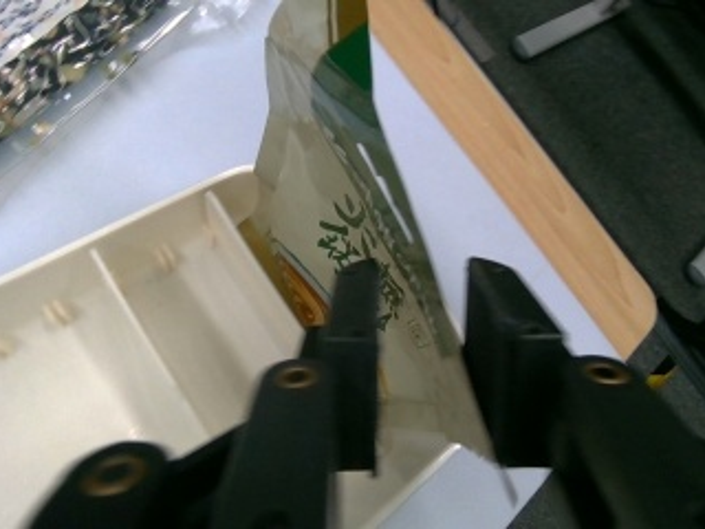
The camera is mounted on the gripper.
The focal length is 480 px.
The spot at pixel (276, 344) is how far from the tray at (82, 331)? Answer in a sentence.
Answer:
The distance of the tray at (82, 331) from the spot at pixel (276, 344) is about 8.7 centimetres.
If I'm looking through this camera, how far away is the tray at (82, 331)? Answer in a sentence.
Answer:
From where the picture was taken, the tray at (82, 331) is about 22.4 centimetres away.
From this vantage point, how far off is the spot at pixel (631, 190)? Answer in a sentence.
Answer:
Relative to the camera, the spot at pixel (631, 190) sits at a depth of 127.1 centimetres.
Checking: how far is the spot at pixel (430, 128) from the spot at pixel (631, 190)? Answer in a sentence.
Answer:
The 3D distance between the spot at pixel (430, 128) and the spot at pixel (631, 190) comes to 120.2 centimetres.
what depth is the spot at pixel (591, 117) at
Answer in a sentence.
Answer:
Along the camera's viewing axis, the spot at pixel (591, 117) is 130.4 centimetres out.
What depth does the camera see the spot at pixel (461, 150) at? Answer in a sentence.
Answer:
The camera is separated from the spot at pixel (461, 150) by 31.7 centimetres.
